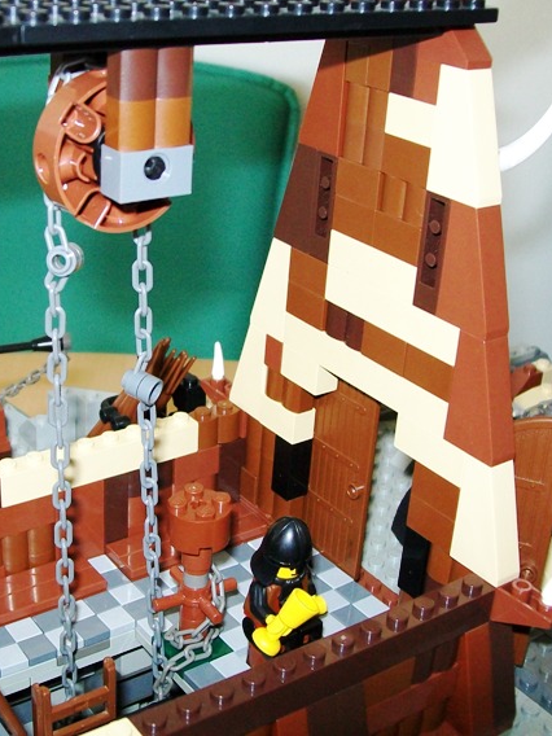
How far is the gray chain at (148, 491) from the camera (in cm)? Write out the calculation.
Endpoints: (139, 230), (157, 699)
Physical size ≈ 11.3 cm
Size in the image = √((157 − 139)² + (699 − 230)²) = 469 px
Focal length ≈ 1080 px
Distance = focal length × physical size ÷ size in the image = 1080 × 11.3 ÷ 469 = 26.0 cm
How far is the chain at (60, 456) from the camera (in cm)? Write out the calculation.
Endpoints: (60, 210), (60, 668)
Physical size ≈ 10.4 cm
Size in the image = 668 − 210 = 458 px
Distance = focal length × physical size ÷ size in the image = 1080 × 10.4 ÷ 458 = 24.5 cm
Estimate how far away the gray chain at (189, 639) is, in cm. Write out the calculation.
Endpoints: (226, 591), (153, 690)
Physical size ≈ 3.2 cm
Size in the image = √((226 − 153)² + (690 − 591)²) = 123 px
Distance = focal length × physical size ÷ size in the image = 1080 × 3.2 ÷ 123 = 28.1 cm
